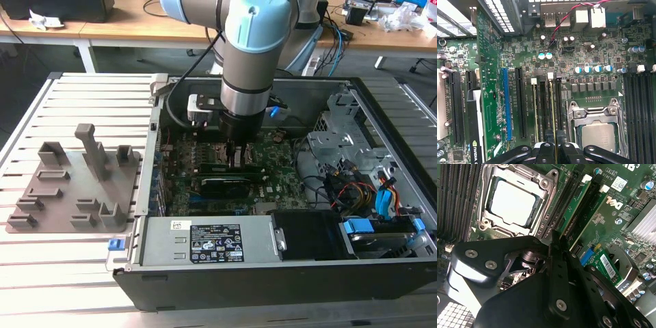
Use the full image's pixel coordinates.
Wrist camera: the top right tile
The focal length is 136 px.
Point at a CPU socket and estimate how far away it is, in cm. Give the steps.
Position in the image: (598, 137)
Edge pixels: (567, 131), (624, 127)
Apparent span = sqrt((624 - 567)^2 + (131 - 127)^2) = 57 px
Physical span: about 7.8 cm
Distance = focal length * physical span / apparent span = 136 * 7.8 / 57 = 18.6 cm
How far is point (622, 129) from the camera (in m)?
0.181
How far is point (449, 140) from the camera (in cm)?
17.3
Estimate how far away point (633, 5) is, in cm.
15.7
